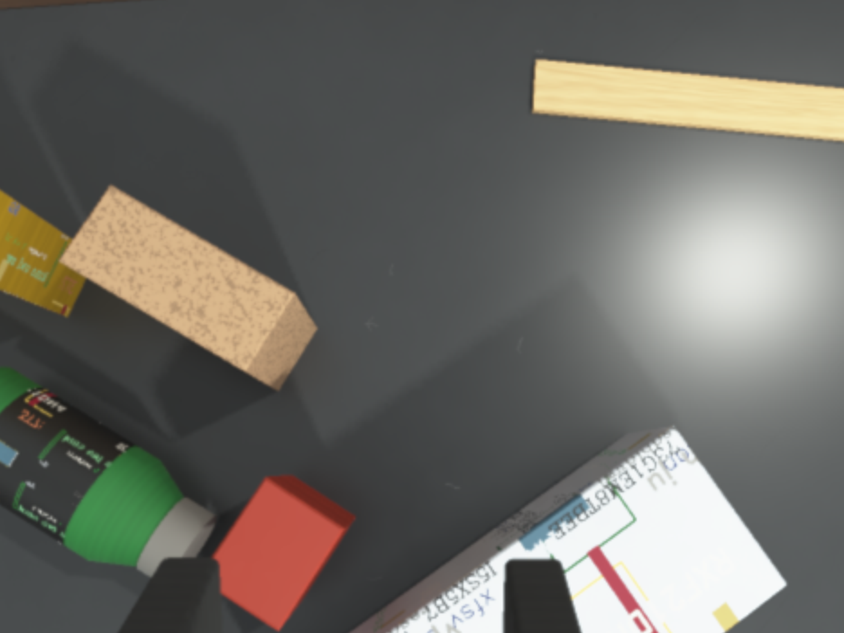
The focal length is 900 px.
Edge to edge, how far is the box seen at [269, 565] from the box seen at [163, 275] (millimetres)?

34 millimetres

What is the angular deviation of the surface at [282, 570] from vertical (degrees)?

90 degrees

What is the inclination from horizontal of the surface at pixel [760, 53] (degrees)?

0 degrees

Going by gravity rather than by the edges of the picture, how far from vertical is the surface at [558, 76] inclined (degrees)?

90 degrees

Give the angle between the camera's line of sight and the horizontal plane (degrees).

81 degrees

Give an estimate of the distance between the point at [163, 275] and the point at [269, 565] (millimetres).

99 millimetres

